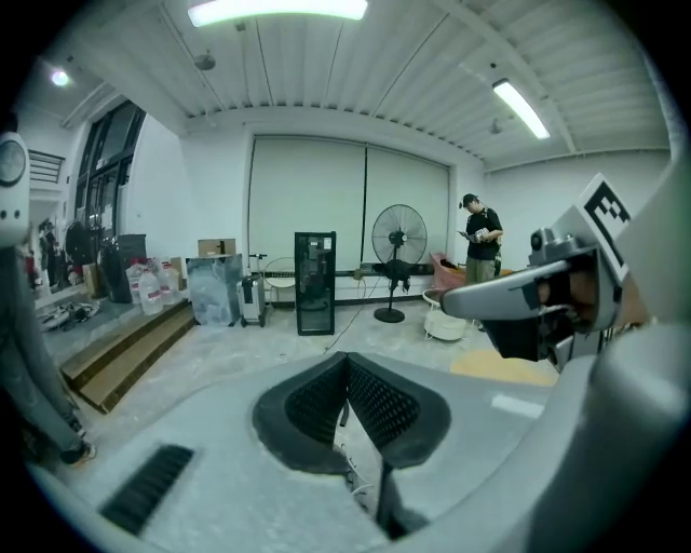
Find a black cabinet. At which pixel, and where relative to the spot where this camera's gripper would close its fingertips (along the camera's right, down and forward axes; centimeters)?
(314,282), offset (-30.8, 4.9, 145.3)

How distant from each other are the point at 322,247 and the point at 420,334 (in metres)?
1.420

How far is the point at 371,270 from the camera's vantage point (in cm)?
275.2

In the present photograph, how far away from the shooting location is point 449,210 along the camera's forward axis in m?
2.753

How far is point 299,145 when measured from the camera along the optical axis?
2120 mm

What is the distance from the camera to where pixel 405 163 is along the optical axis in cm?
247.5

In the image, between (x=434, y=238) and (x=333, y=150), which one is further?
(x=434, y=238)

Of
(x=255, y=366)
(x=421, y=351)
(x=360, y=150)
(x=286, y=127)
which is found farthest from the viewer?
(x=360, y=150)

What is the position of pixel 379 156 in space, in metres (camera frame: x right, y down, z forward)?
(0.570, -1.953, 2.380)

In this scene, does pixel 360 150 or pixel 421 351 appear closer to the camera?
pixel 421 351

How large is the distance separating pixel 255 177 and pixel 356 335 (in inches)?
103.31

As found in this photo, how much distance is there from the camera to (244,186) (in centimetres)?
194.2

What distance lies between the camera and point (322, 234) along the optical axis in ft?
4.871

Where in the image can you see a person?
(479, 243)

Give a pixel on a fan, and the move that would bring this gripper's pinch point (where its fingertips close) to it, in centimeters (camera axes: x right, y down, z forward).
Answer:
(401, 233), offset (67.6, -52.4, 181.5)

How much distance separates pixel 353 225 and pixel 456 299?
254.0cm

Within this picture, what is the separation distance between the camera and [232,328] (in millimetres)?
1615

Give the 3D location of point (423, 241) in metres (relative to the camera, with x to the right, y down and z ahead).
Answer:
(0.995, -0.390, 1.945)

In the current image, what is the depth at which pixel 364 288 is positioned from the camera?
2.514 metres

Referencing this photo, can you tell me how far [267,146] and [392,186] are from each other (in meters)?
2.135
